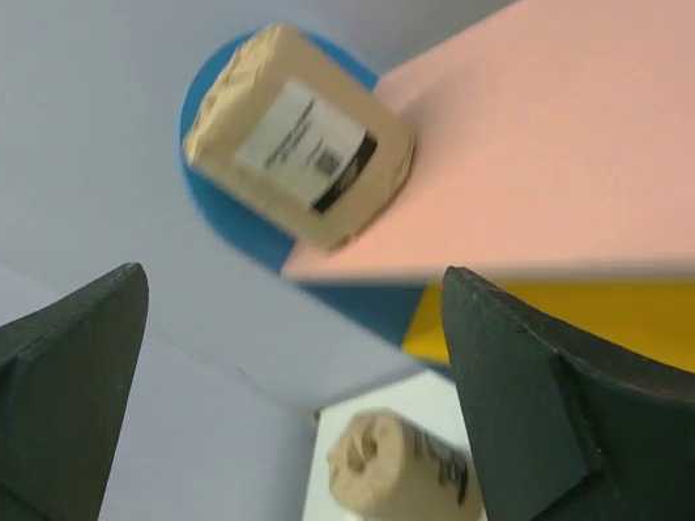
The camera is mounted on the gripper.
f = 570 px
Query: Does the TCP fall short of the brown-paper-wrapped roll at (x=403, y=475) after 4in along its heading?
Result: No
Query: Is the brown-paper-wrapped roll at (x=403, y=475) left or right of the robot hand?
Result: Right
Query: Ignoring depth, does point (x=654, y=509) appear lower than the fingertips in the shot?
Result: Yes
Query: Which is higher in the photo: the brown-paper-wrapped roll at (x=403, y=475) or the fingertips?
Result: The fingertips
